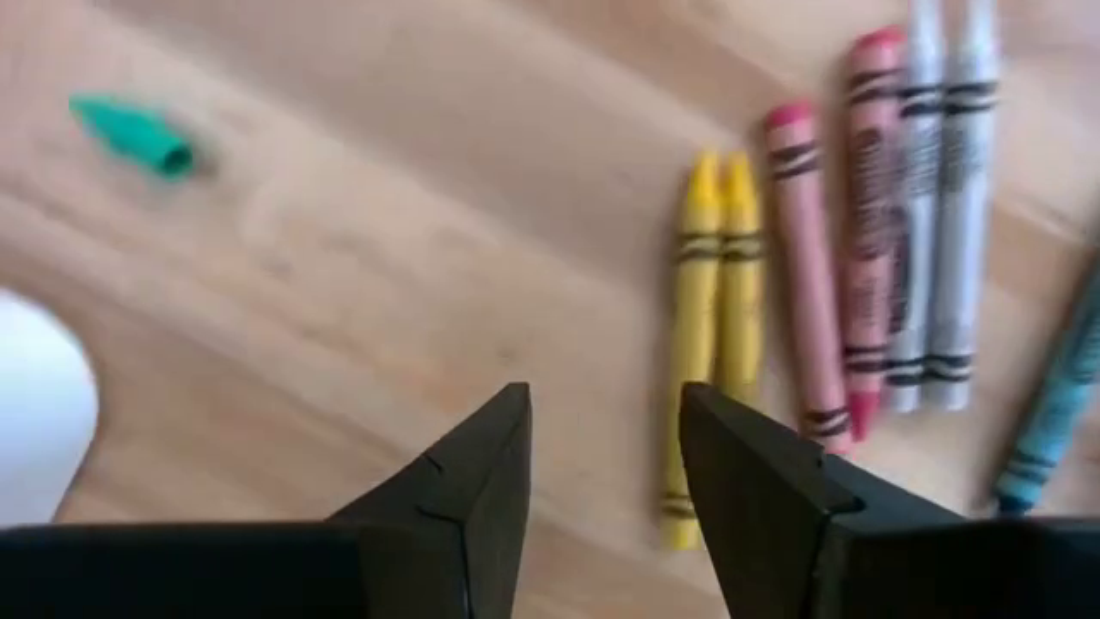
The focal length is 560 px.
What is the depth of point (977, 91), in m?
0.122
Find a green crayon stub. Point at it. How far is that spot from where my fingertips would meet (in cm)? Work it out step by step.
Where the fingertips would meet: pixel (615, 403), depth ≈ 10.9 cm
Green crayon stub: pixel (134, 136), depth ≈ 11.8 cm
Forward = object depth - fingertip depth = 11.8 - 10.9 = 0.9 cm
Right of the fingertips ≈ -10.1 cm
Down from the fingertips ≈ -5.5 cm
Total distance = √(forward² + right² + down²) = √(0.9² + (-10.1)² + (-5.5)²) = 11.5 cm
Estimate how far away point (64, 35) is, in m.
0.120
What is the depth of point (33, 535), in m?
0.034
